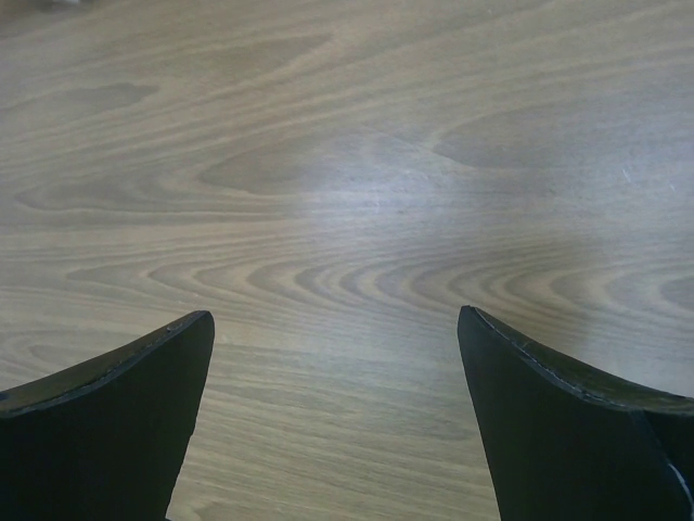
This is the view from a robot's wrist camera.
<question>what is distance of point column 648, row 396 to the camera</question>
<answer>approximately 73 mm</answer>
<question>I'd like the distance from the camera to point column 605, row 414.</question>
<answer>approximately 64 mm</answer>
<question>Tell me how far into the scene point column 202, row 242 sits, measured from the camera.</question>
<answer>approximately 281 mm</answer>
<question>How far apart are point column 37, row 219 and point column 628, row 186 in real space, point to point?</question>
<answer>approximately 423 mm</answer>
<question>Need depth of point column 473, row 52 from the camera.</question>
<answer>approximately 202 mm</answer>
<question>From point column 473, row 52, how far is point column 605, row 414?</question>
<answer>approximately 185 mm</answer>
<question>Which one's further back, point column 328, row 305 or point column 628, row 186?</question>
<answer>point column 328, row 305</answer>
<question>Along the viewing direction, how far away is point column 37, row 219?</question>
<answer>approximately 360 mm</answer>
